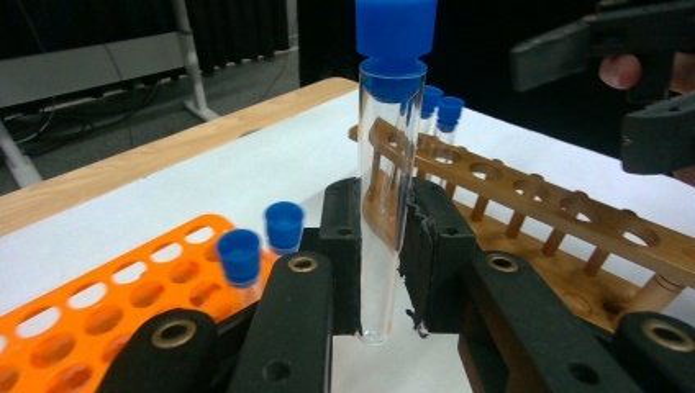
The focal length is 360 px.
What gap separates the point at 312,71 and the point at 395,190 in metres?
1.538

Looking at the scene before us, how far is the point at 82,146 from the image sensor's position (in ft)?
4.904

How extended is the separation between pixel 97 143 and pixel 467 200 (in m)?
1.684

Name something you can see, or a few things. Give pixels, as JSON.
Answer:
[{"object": "clear test tube", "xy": [386, 203]}]

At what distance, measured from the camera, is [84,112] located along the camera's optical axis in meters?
1.721

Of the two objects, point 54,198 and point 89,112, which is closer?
point 54,198

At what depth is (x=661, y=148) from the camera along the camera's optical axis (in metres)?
0.115

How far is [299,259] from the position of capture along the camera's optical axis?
0.072 meters

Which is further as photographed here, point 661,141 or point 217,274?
point 217,274

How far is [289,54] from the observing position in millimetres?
2557

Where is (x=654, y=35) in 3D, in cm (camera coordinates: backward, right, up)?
(-16.8, 14.7, 7.7)

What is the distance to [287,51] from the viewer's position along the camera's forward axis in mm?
2600

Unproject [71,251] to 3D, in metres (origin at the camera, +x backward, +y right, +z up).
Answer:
(-0.276, -0.216, -0.043)

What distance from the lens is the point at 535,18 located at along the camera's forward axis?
804mm

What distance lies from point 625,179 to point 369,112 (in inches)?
18.06

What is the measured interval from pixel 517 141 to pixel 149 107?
185.8cm

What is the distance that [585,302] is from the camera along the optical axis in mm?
248
